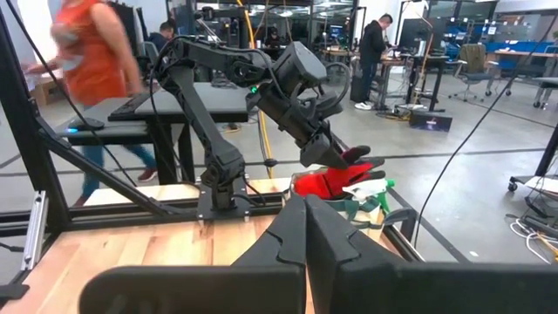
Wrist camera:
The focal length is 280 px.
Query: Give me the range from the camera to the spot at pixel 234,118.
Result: 109.7 centimetres
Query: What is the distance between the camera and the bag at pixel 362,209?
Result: 50.8 centimetres
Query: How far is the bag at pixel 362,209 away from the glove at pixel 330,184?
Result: 8.1 centimetres
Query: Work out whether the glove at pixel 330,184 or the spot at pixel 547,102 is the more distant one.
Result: The spot at pixel 547,102
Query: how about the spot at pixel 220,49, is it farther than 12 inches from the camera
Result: Yes
